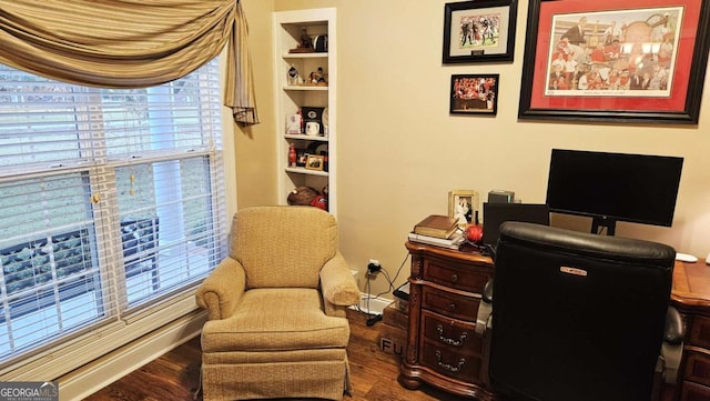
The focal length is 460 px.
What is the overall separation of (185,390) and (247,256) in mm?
739

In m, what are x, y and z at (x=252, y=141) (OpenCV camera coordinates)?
(-0.68, -0.39, 3.03)

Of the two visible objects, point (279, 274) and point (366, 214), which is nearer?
point (279, 274)

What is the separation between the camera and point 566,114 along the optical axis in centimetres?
229

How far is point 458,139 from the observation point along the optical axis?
103 inches

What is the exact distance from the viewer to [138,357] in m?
2.51

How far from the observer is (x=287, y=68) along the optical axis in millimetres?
3168

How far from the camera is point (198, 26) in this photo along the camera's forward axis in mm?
2426

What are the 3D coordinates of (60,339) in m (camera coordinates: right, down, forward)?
(-1.38, 0.65, 2.14)

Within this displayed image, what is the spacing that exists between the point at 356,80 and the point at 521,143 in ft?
3.61

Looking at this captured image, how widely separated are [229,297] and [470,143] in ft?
5.04

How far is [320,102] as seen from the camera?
10.6 ft

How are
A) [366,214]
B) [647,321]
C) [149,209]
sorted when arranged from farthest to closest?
1. [366,214]
2. [149,209]
3. [647,321]

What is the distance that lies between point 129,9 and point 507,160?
2027 millimetres

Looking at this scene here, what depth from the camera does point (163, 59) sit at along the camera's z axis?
7.42 feet

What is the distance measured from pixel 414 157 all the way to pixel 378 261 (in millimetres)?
763

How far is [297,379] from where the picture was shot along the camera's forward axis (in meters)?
2.13

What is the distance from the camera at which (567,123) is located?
2312 mm

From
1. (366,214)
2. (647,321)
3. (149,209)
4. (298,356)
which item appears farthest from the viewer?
(366,214)

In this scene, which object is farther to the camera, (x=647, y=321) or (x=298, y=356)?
(x=298, y=356)

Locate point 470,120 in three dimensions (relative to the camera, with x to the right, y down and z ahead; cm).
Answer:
(65, -45, 257)

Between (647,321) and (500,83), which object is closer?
(647,321)

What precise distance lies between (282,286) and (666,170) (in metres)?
1.93
